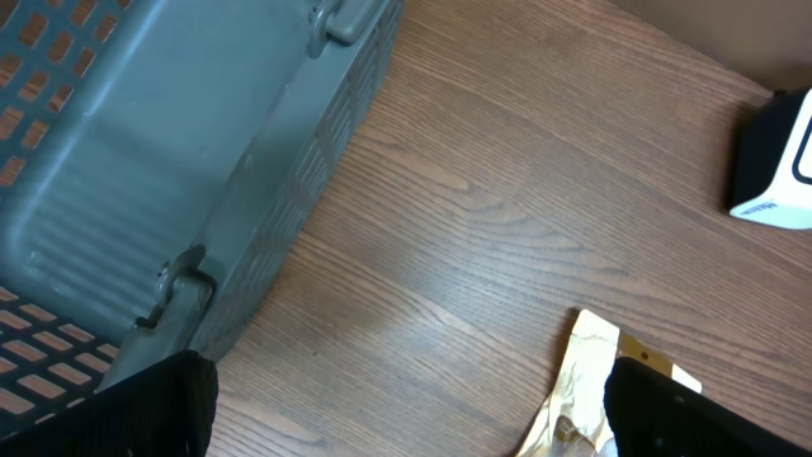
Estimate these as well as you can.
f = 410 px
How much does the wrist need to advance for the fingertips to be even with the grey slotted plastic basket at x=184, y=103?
34.3 cm
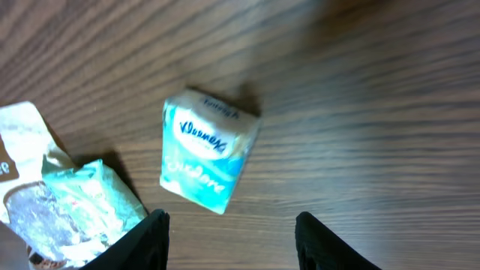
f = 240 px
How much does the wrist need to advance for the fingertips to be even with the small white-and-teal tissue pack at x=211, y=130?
4.8 cm
